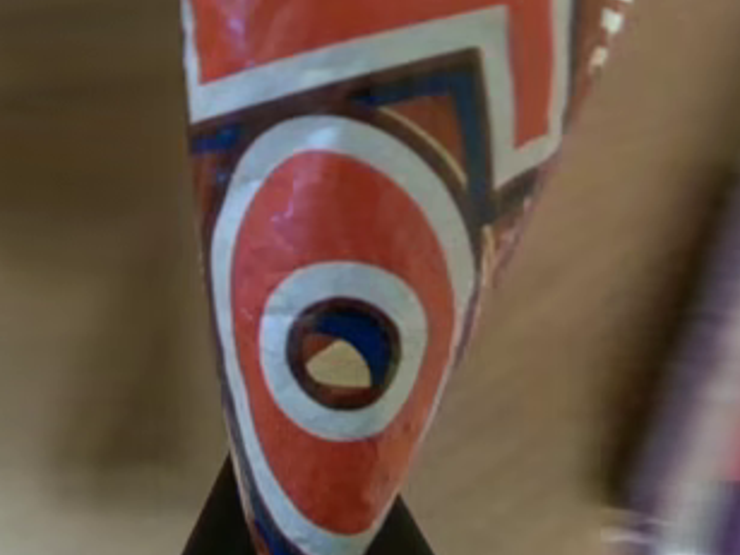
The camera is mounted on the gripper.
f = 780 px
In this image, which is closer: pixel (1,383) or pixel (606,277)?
pixel (1,383)

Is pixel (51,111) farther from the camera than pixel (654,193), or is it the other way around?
pixel (654,193)

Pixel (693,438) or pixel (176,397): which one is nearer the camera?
pixel (176,397)

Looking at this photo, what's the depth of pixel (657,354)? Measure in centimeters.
23.8 cm

